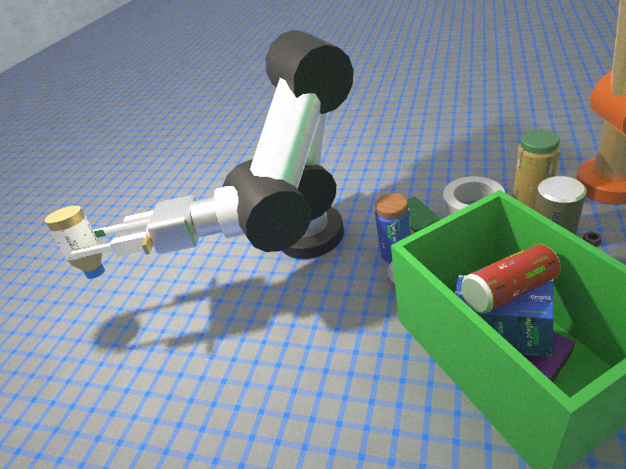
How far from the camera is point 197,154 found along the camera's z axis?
4.373 ft

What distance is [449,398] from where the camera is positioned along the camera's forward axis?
638mm

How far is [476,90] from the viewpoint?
131.5cm

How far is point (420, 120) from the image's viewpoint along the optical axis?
1.244m

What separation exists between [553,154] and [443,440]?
52.9 cm

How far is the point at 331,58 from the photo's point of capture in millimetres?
708

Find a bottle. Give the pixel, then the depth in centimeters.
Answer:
(75, 237), 71.8 centimeters

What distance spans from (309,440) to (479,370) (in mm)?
249

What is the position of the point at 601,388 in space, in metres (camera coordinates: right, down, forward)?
(0.281, 0.150, 0.439)

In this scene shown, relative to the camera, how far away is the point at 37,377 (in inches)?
32.04

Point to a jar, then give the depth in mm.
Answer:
[535, 164], 818 mm

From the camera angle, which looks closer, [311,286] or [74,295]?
[311,286]

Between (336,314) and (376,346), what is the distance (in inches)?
3.84

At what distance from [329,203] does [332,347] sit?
0.267m

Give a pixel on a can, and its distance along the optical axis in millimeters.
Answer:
(561,201), 741 millimeters

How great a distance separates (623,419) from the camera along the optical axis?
547mm

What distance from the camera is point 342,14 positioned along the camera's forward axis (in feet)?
6.943

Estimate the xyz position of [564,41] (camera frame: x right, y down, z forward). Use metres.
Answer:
(0.812, -0.625, 1.463)
